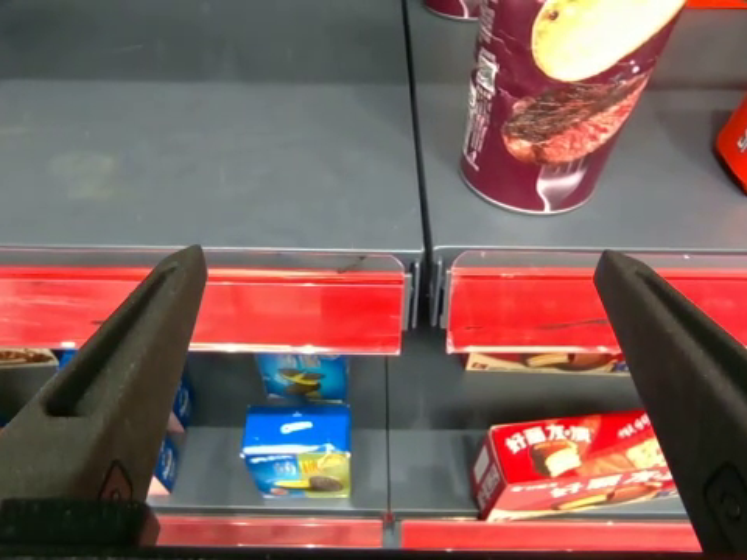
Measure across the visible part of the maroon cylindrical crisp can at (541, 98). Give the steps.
Physical size ≈ 6.1 cm
Edges: (471, 90), (630, 109)
Size in pixels = √((630 − 471)² + (109 − 90)²) = 160 px
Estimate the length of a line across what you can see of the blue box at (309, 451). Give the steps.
Physical size ≈ 9.4 cm
Edges: (241, 451), (349, 451)
Size in pixels = 349 − 241 = 108 px
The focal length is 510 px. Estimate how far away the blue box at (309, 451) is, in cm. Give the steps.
Depth = focal length × physical size / size in pixels = 510 × 9.4 / 108 = 44.4 cm
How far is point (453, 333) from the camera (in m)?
0.222
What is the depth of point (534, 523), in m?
0.523
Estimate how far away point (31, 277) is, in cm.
21.9
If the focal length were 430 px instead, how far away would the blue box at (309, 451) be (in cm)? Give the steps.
Depth = focal length × physical size / size in pixels = 430 × 9.4 / 108 = 37.4 cm
